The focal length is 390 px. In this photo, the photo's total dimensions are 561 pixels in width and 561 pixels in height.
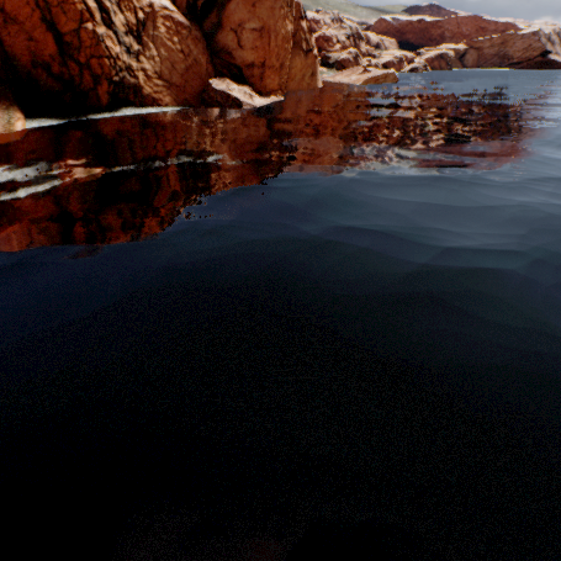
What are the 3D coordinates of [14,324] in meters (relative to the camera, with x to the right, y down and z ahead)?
(-6.96, 1.14, 9.69)

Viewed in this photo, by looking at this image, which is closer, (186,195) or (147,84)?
(186,195)

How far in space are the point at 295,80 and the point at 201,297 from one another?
5331cm

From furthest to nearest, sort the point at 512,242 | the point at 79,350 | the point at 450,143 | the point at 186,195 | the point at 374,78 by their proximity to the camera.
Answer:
the point at 374,78, the point at 450,143, the point at 186,195, the point at 512,242, the point at 79,350

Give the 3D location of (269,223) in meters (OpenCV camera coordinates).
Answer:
(-0.51, -2.33, 15.68)

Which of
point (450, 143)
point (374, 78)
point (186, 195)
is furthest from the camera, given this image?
point (374, 78)

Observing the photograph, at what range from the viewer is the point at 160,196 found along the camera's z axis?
17901mm

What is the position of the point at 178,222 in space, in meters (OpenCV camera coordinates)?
(-4.18, -2.39, 15.44)

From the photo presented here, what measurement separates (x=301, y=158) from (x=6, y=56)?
101 ft

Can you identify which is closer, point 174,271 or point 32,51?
point 174,271

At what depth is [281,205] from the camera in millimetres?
17384

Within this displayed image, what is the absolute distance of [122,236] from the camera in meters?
14.2

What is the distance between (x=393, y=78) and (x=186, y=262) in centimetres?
6592

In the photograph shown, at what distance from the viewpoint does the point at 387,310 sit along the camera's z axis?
36.5 feet

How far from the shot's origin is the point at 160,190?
18621mm

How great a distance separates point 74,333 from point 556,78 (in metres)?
90.2

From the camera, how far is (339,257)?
13544 millimetres

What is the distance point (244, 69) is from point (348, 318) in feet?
153

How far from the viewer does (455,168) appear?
901 inches

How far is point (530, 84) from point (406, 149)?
5154 centimetres

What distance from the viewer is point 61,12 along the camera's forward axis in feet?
107

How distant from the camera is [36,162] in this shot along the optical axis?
2223 cm

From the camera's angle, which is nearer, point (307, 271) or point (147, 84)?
point (307, 271)
